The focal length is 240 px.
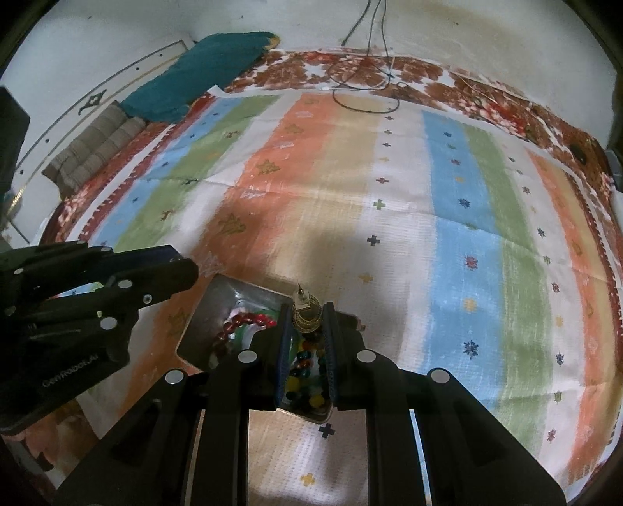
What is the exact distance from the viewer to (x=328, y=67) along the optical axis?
636 millimetres

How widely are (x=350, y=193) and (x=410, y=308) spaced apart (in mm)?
185

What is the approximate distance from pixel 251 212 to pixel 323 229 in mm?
108

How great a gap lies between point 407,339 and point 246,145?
1.437 ft

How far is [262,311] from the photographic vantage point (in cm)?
25.0

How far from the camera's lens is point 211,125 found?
0.513 m

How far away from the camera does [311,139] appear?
1.403 ft

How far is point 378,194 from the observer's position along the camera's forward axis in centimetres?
33.7

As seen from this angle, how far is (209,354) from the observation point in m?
0.222

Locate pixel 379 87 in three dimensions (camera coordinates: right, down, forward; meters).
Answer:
(0.204, -0.501, 0.569)

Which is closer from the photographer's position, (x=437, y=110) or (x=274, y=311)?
(x=274, y=311)

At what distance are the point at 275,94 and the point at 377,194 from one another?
1.585ft

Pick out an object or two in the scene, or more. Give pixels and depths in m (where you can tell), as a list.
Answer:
- metal tray (217, 308): 0.227 m
- gold hoop earring (307, 316)

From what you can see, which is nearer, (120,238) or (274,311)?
(274,311)

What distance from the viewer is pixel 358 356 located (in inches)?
3.08

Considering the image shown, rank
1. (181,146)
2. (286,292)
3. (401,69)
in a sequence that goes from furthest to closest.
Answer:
(401,69) > (181,146) > (286,292)

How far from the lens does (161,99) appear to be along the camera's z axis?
0.558 metres

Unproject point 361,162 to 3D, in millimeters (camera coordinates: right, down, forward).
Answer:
(87, -156, 380)
